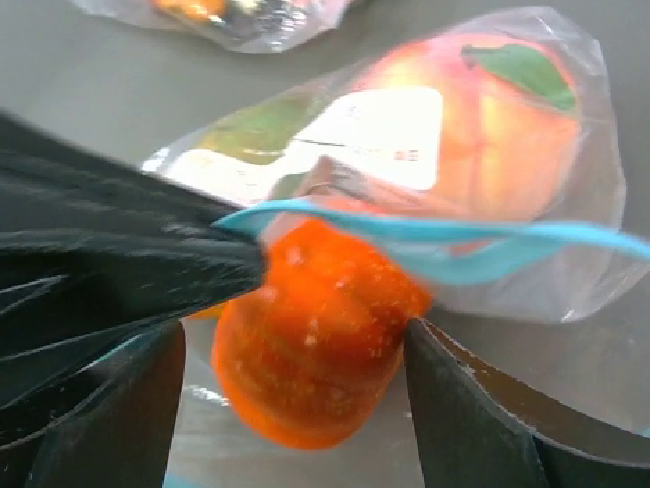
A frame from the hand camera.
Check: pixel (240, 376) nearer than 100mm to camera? nope
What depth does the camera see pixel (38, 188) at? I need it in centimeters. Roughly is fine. 7cm
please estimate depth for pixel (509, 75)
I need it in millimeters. 159mm
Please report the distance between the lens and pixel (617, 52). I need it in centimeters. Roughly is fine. 24cm
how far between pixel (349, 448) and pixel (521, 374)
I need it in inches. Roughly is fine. 3in
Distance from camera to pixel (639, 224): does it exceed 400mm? nope
